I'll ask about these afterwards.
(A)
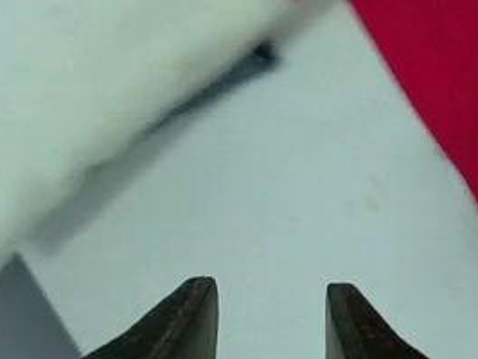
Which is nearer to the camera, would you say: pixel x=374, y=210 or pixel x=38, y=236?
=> Pixel x=374, y=210
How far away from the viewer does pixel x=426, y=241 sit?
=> Approx. 27.5 centimeters
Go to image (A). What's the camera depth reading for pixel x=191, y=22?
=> Approx. 24.0 centimeters
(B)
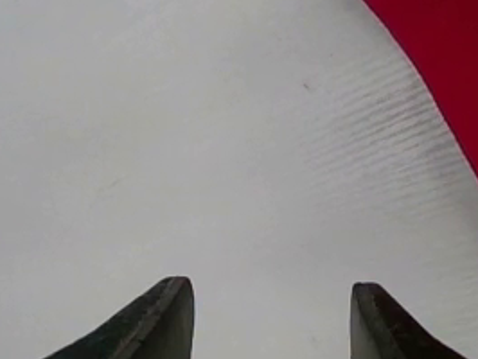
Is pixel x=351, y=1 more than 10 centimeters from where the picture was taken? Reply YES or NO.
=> YES
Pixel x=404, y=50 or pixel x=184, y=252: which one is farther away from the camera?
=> Pixel x=184, y=252
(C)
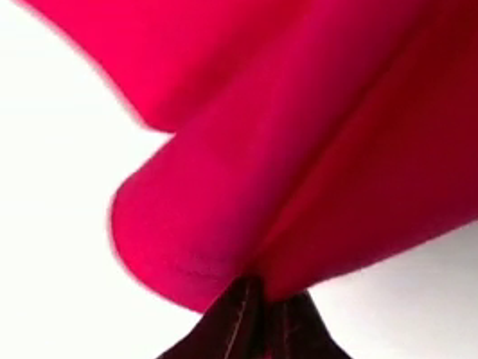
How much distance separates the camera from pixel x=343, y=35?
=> Approx. 12.4 centimeters
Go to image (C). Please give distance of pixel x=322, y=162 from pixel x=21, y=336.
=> Approx. 18.9 centimeters
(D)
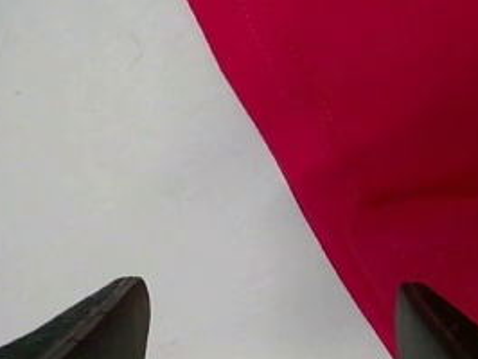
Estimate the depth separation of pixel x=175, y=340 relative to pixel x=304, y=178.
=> Approx. 5.6 centimeters
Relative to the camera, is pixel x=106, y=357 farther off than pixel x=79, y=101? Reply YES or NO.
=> NO
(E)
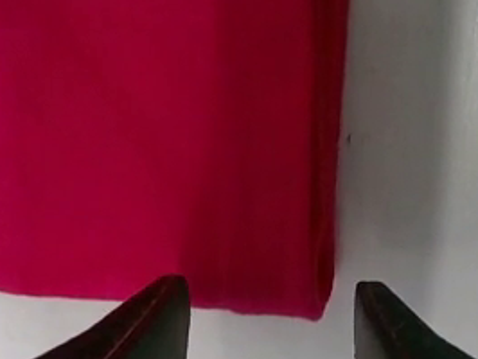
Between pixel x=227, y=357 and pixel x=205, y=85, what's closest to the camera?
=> Pixel x=205, y=85
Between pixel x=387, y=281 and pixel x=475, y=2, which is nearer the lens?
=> Pixel x=475, y=2
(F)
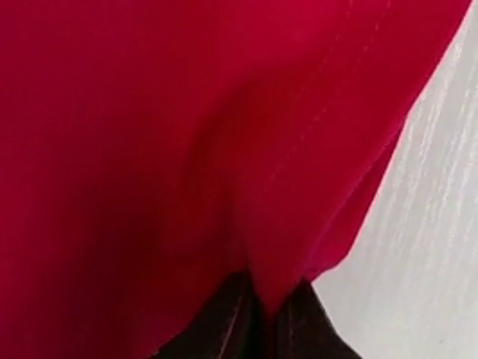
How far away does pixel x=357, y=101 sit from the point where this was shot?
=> Approx. 14.2 centimeters
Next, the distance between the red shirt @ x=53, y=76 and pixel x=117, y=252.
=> Approx. 3.8 centimeters
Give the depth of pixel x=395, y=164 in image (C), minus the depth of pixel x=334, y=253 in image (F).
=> -2.5 centimeters
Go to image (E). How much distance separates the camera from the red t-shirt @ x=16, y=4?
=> Approx. 14.8 centimeters
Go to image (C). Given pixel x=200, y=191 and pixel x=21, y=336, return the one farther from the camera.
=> Pixel x=21, y=336
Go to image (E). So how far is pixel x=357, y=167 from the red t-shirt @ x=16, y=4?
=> Approx. 7.8 centimeters
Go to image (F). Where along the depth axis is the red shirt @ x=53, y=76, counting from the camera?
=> Approx. 12.9 centimeters
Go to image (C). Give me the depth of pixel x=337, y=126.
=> Approx. 13.3 centimeters
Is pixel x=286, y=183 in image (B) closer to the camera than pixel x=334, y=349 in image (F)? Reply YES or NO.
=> NO
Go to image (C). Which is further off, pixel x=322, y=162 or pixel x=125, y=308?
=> Pixel x=125, y=308
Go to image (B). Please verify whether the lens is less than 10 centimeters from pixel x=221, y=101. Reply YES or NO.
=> NO
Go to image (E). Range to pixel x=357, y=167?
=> Approx. 15.2 centimeters
